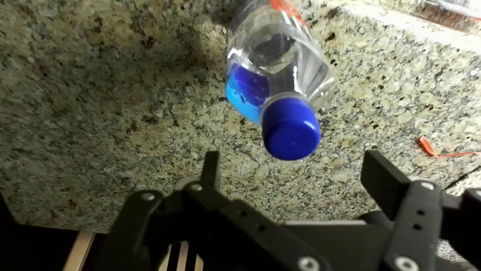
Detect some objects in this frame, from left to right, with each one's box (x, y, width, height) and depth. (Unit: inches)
clear plastic bottle: [226, 0, 108, 160], 6.5 in
red plastic strip: [418, 136, 63, 22], 15.4 in

